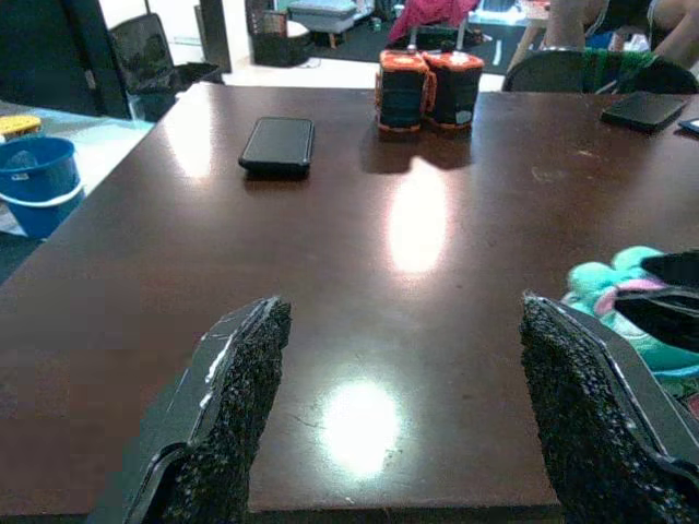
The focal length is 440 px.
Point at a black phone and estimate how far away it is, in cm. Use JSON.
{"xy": [277, 150], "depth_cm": 48.2}
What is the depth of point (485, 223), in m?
0.401
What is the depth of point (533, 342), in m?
0.098
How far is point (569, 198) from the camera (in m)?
0.445
